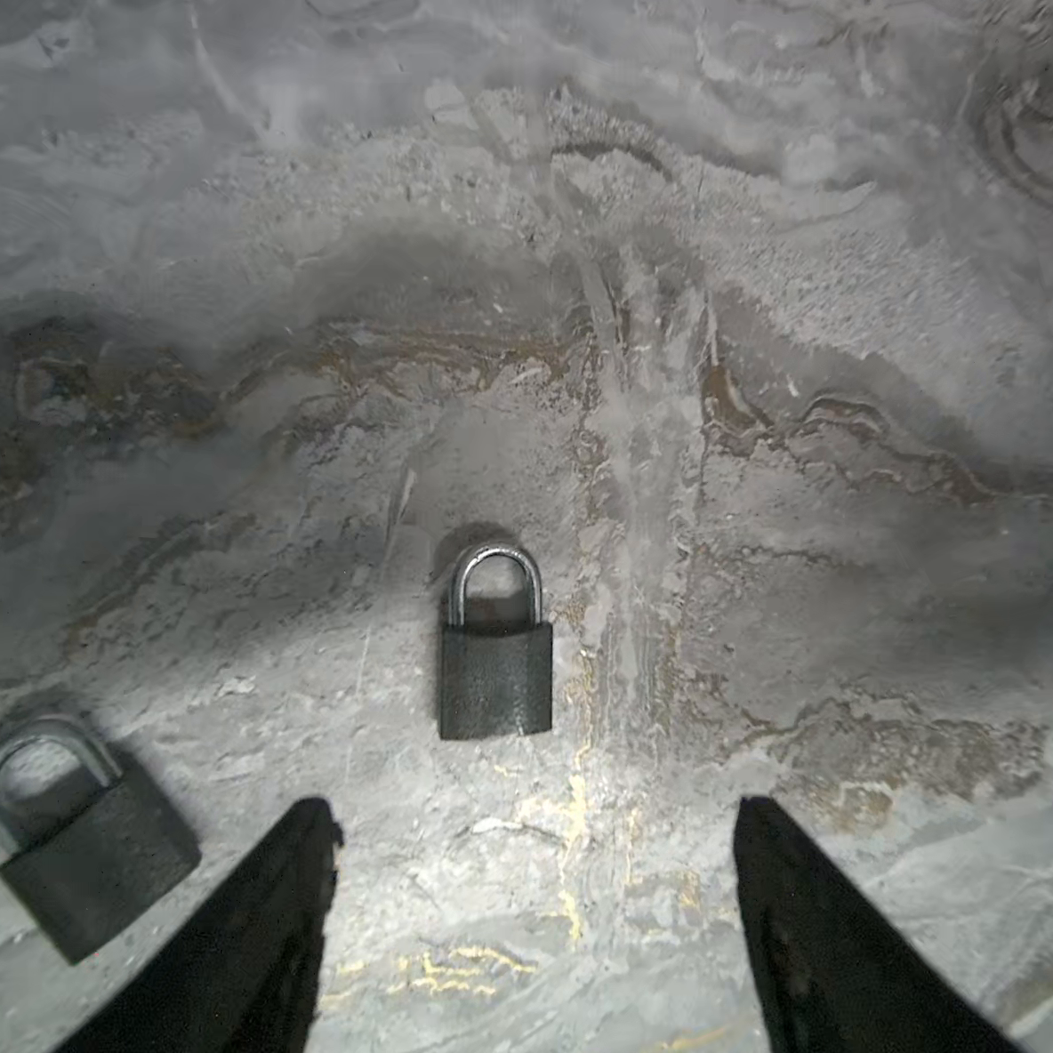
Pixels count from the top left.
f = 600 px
Prompt: If you swept your gaze across the photo from one side edge to the other, which edge, right or left, should you start from to reach the silver shackle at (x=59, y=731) as late as possible?
Response: Right.

Prompt: To widen the gap between the dark padlock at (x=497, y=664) and the silver shackle, which way in the picture should the dark padlock be slid, left or right?
Response: Right.

